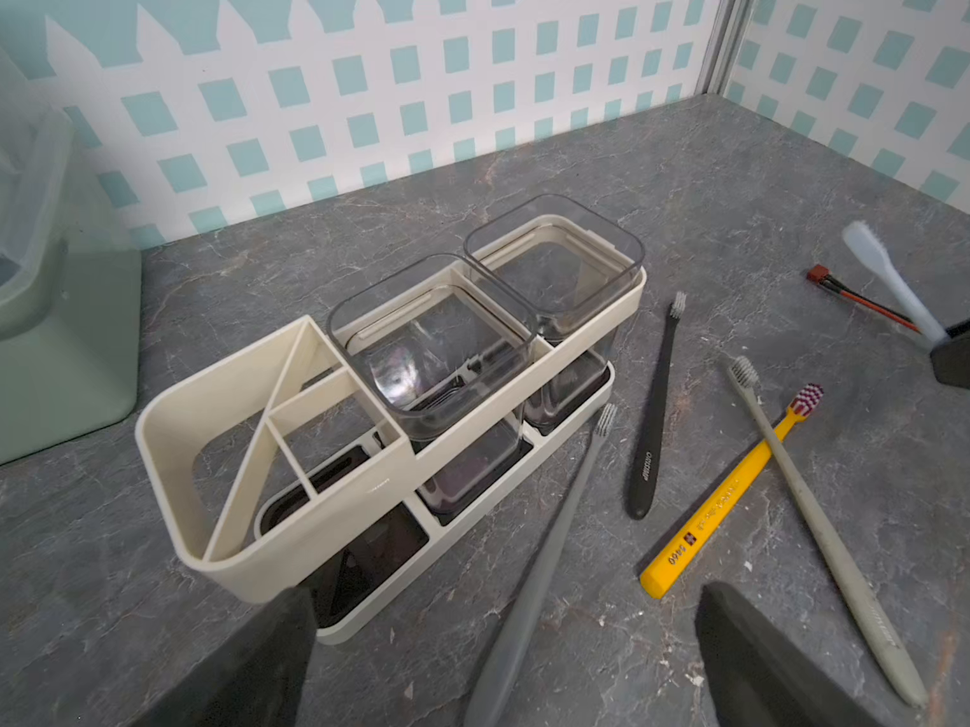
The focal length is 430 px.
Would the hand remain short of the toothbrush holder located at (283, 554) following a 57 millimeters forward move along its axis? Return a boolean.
false
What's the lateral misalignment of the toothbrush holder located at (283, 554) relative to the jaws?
6.9 centimeters left
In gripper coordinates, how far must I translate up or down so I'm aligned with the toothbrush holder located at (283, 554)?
2.1 centimeters down
